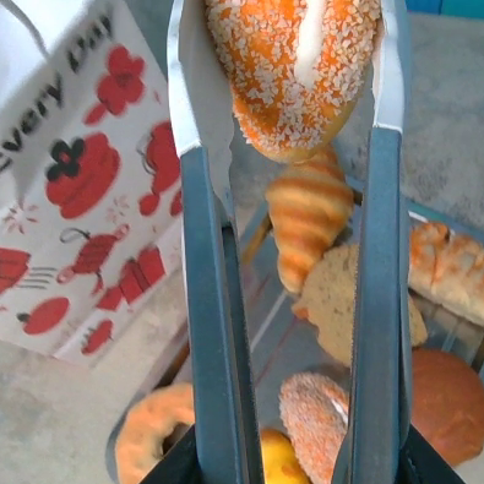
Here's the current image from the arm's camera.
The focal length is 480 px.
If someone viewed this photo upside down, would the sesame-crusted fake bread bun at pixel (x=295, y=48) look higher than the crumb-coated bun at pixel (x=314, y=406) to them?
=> No.
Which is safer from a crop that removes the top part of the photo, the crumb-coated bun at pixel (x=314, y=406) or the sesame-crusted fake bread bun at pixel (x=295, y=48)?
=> The crumb-coated bun.
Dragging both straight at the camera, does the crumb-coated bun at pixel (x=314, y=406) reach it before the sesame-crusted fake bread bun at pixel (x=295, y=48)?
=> No.
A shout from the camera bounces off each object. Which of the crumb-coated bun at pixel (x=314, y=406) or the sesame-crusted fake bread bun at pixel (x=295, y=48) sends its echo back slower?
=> The crumb-coated bun.
